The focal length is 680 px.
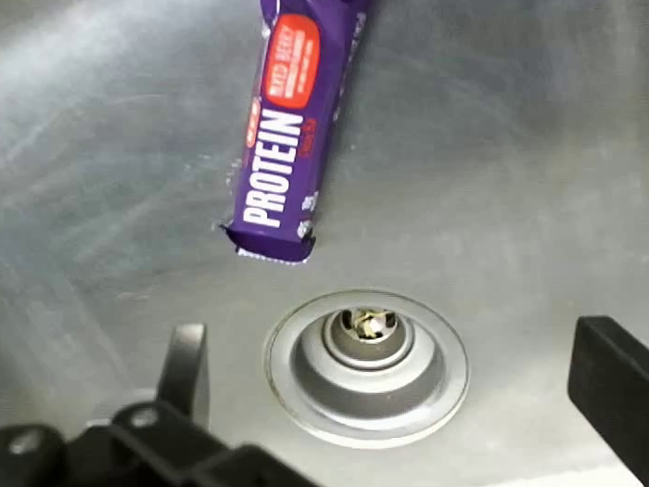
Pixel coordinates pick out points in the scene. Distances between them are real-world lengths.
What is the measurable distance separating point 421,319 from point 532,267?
0.063m

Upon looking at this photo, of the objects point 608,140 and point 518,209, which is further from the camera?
point 518,209

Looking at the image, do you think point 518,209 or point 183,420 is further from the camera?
point 518,209

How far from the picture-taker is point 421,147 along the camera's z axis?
31.5 cm

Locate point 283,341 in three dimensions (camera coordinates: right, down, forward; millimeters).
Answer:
(-24, 57, 388)

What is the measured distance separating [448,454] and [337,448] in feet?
0.223

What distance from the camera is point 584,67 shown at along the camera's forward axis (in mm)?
290

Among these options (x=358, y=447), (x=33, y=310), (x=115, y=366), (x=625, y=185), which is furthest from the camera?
(x=358, y=447)

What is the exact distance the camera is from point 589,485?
39.5 centimetres

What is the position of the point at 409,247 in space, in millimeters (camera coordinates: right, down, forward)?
(42, 2, 345)

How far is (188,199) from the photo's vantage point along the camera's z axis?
1.106ft

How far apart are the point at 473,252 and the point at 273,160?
113 mm

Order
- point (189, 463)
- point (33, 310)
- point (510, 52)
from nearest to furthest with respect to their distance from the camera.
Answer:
point (189, 463) → point (510, 52) → point (33, 310)

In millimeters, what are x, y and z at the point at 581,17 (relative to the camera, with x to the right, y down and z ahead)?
(100, -88, 280)

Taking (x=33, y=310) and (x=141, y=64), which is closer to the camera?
(x=141, y=64)

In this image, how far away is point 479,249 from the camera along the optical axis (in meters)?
0.342

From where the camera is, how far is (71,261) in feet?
1.170

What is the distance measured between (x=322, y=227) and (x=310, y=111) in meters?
0.070

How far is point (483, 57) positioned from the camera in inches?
11.46

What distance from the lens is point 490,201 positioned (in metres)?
0.328

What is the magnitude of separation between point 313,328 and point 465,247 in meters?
0.111

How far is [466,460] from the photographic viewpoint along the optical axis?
41.7 centimetres

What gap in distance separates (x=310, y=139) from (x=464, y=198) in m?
0.081
